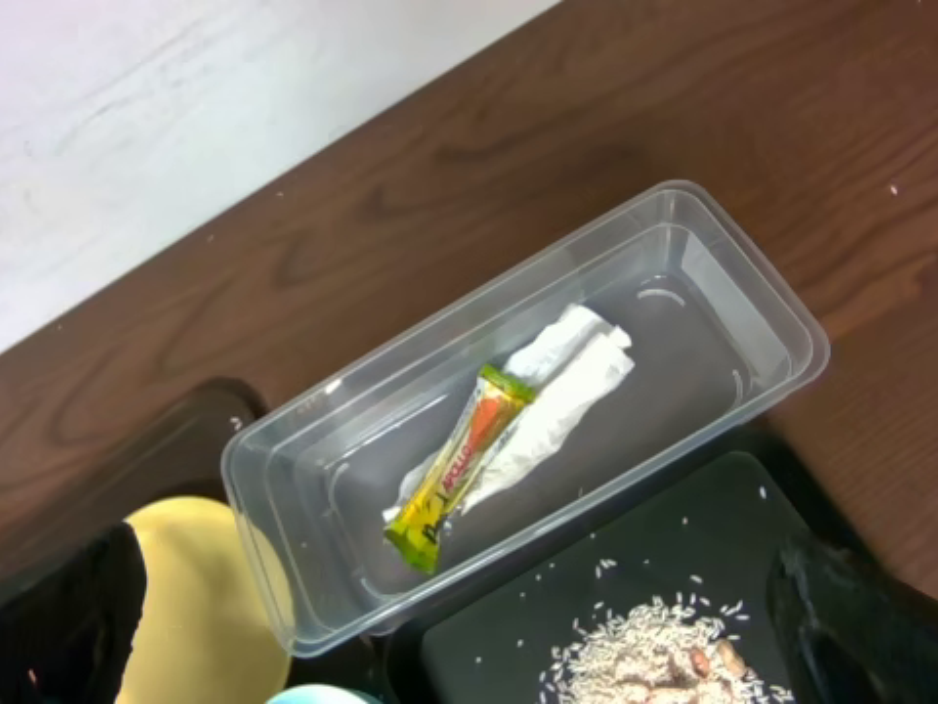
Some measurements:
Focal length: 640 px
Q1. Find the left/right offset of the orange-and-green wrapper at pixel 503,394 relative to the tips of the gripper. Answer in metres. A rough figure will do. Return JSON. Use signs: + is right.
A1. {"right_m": 0.03}

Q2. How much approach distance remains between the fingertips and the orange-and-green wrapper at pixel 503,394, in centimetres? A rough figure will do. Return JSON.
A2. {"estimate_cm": 30}

